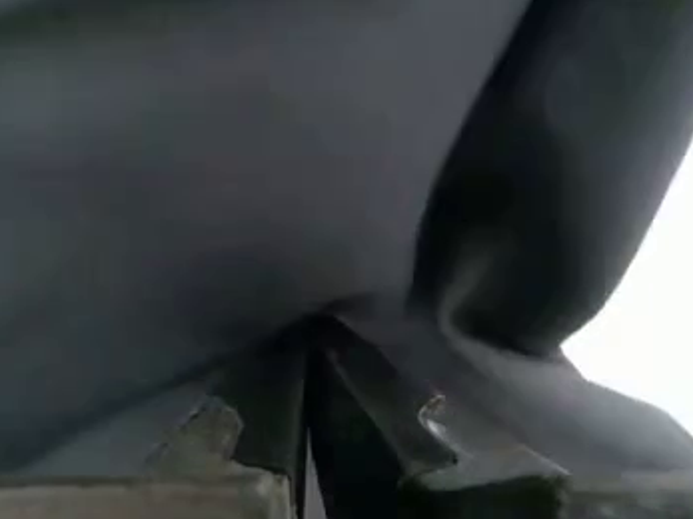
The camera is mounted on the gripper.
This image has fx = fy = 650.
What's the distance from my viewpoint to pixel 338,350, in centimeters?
Depth: 9.1 centimeters.

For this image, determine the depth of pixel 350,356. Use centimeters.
Maybe 8.8 centimeters.

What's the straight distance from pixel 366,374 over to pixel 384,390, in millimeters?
Approximately 5 millimeters.

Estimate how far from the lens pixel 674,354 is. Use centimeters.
About 20.1 centimeters from the camera.

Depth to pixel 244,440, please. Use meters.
0.064 meters from the camera.

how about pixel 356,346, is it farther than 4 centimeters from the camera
Yes

